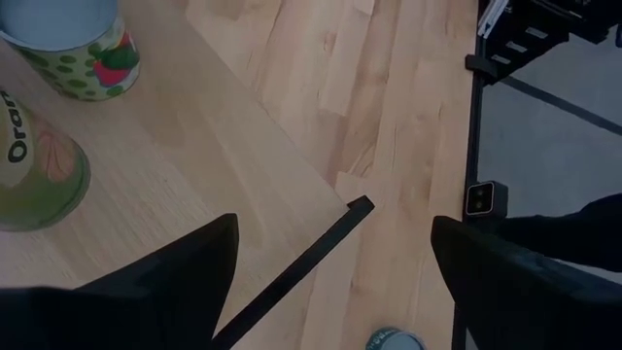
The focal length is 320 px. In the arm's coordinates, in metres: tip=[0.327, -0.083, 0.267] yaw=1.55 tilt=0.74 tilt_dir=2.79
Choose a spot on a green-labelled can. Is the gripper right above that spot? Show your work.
Green-labelled can: pixel (44, 163)
Where the gripper would land: (278, 261)
Gap right in the image ≈ -0.127 m
Gap up in the image ≈ 0.039 m
Image right, in the arm's axes = (cos(yaw), sin(yaw)) = (cos(1.55), sin(1.55)) = (0.021, 1.000)
Image up, in the arm's axes = (-sin(yaw), cos(yaw)) = (-1.000, 0.021)
Move = gap right × image right + gap up × image up = -0.127 × (0.021, 1.000) + 0.039 × (-1.000, 0.021) = (-0.042, -0.126) m
Target = tip + move = (0.327, -0.083) + (-0.042, -0.126) = (0.285, -0.209) m
Length of the move = √((-0.042)² + (-0.126)²) = 0.133 m
Lined up (within 0.02 m)? 0.133 ≥ 0.02, so no
